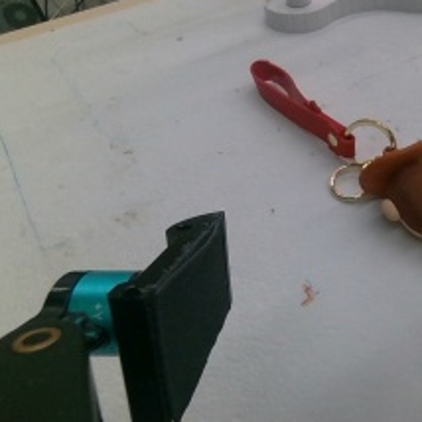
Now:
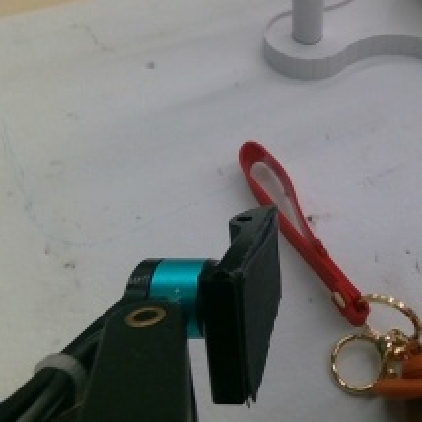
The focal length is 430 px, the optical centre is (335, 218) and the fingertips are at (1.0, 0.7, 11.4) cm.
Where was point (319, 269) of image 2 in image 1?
[314, 128]
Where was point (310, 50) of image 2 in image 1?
[302, 9]
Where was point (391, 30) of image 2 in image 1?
out of view
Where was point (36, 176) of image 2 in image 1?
[100, 107]
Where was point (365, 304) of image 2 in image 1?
[353, 135]
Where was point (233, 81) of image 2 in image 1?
[243, 40]
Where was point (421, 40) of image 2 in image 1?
out of view
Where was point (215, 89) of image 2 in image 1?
[230, 46]
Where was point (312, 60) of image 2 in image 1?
[303, 14]
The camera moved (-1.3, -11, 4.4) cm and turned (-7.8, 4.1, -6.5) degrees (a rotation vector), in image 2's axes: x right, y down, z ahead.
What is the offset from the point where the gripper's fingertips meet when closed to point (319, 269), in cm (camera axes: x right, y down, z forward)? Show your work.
In image 1: (314, 128)
Lens distortion: small
Corrected for the turn = (314, 128) rotated by (7.8, -4.1, 6.5) degrees = (296, 60)
Shift in y = 60 - 269 = -209 px
Pixels from centre = 60 - 218 = -158 px
Depth = (focal length * move down - pixels from centre * move ahead) / shift = (430 * (-11) - (-158) * 4.4) / (-209) = (-4730 - (-695.2)) / (-209) = -4034.8 / (-209) = 19.3 cm
Right of the camera = (x - centre x) * depth / focal length = (319 - 335) * 19.3 / 430 = -0.7 cm
Down from the camera = (y - centre y) * depth / focal length = (269 - 218) * 19.3 / 430 = 2.3 cm
From the fingertips = (right, down, depth) - fingertips = (-0.7, 2.3, 19.3) - (1.0, 0.7, 11.4) = (-1.7, 1.6, 7.9) cm
Would the fingertips close on that exact spot? no
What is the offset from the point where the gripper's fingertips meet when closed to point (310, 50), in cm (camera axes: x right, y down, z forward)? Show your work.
In image 1: (302, 9)
Lens distortion: small
Corrected for the turn = (302, 9) rotated by (7.8, -4.1, 6.5) degrees = (296, -75)
Shift in y = -75 - 50 = -125 px
Pixels from centre = -75 - 218 = -293 px
Depth = (focal length * move down - pixels from centre * move ahead) / shift = (430 * (-11) - (-293) * 4.4) / (-125) = (-4730 - (-1289.2)) / (-125) = -3440.8 / (-125) = 27.5 cm
Right of the camera = (x - centre x) * depth / focal length = (310 - 335) * 27.5 / 430 = -1.6 cm
Down from the camera = (y - centre y) * depth / focal length = (50 - 218) * 27.5 / 430 = -10.7 cm
From the fingertips = (right, down, depth) - fingertips = (-1.6, -10.7, 27.5) - (1.0, 0.7, 11.4) = (-2.6, -11.4, 16.1) cm
Would the fingertips close on that exact spot? no
